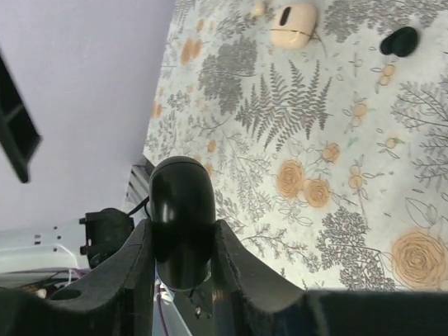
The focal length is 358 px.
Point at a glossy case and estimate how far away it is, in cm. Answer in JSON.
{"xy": [182, 196], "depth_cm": 12.2}
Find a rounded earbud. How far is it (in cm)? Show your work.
Location: (399, 42)
Edges: (392, 32), (408, 55)
Size in the image = sqrt((408 - 392)**2 + (55 - 32)**2) = 28 px
Physical size ~ 2.2 cm
Depth = focal length * physical size / size in the image = 358 * 2.2 / 28 = 28.1 cm
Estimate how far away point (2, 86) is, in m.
0.209
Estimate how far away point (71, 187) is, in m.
0.812
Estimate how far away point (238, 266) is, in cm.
9.3
